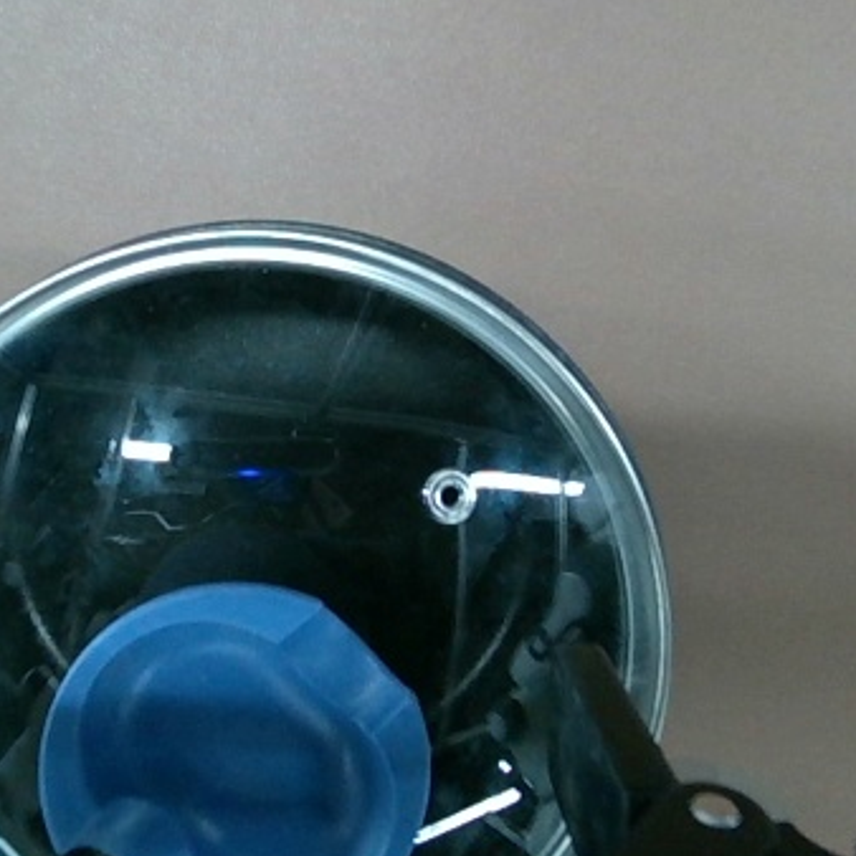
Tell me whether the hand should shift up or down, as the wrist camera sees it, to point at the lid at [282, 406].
Up, as the camera sees it.

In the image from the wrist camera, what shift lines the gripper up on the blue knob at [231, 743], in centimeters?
Move the gripper 0.5 centimetres to the left and 1.0 centimetres down.

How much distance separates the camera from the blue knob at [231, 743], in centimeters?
It's 15.7 centimetres away.

